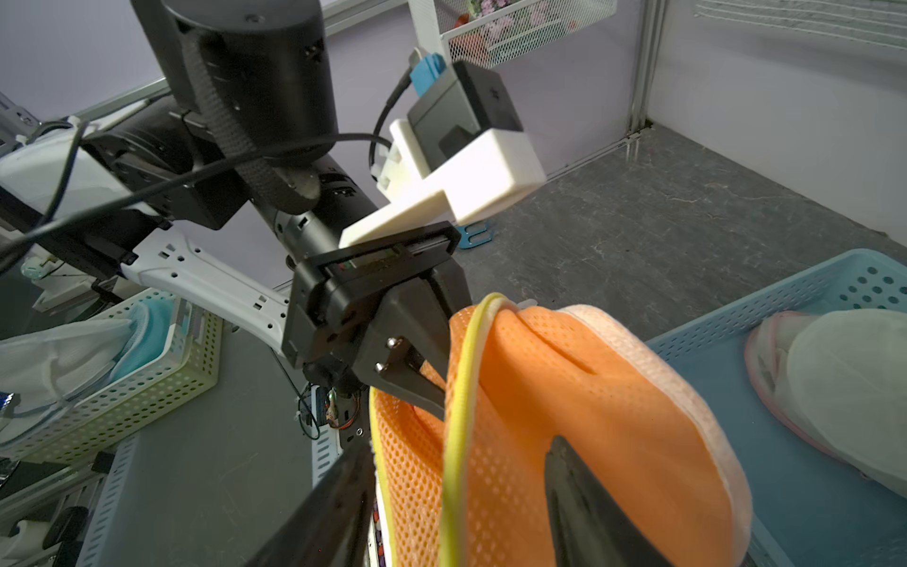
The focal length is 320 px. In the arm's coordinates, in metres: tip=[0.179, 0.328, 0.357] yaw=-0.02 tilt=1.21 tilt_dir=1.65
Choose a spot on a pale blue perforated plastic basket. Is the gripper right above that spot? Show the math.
Pale blue perforated plastic basket: at (829, 518)
Where the gripper would land: (535, 547)
Offset right in the image ≈ 0.274 m
Offset up in the image ≈ 0.017 m
Image right, in the arm's axes = (cos(yaw), sin(yaw)) = (cos(-0.02), sin(-0.02)) = (1.000, -0.020)
Image up, in the arm's axes = (-sin(yaw), cos(yaw)) = (0.020, 1.000)
Move = offset right * image right + offset up * image up = 0.274 * (1.000, -0.020) + 0.017 * (0.020, 1.000) = (0.274, 0.012) m
Goal = tip + move = (0.179, 0.328) + (0.274, 0.012) = (0.453, 0.340) m
Length of the move = sqrt(0.274^2 + 0.012^2) = 0.274 m
Lined up (within 0.02 m)? 0.274 >= 0.02, so no
